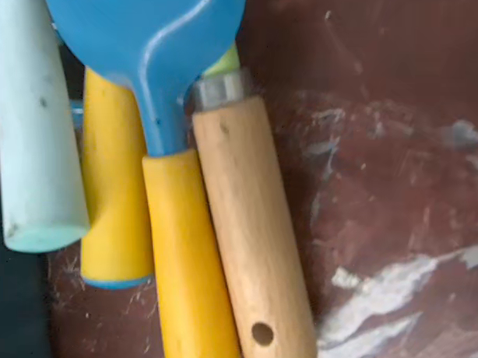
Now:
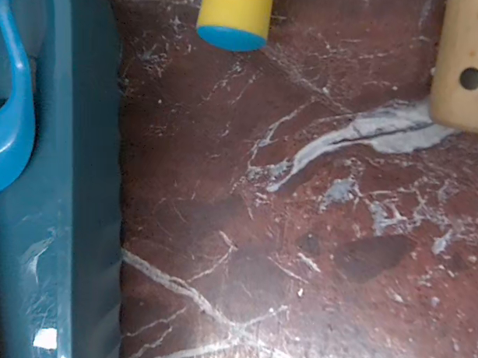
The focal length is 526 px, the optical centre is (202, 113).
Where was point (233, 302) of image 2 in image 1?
out of view
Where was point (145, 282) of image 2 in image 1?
out of view
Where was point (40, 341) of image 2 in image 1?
out of view
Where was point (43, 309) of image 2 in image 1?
out of view
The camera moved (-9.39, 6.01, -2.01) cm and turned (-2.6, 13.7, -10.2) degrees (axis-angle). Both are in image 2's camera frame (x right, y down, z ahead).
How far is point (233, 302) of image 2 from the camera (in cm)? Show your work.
In image 1: out of view, so can't triangulate
Depth ≈ 21.4 cm
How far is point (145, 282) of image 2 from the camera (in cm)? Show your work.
In image 1: out of view, so can't triangulate
Depth ≈ 22.4 cm
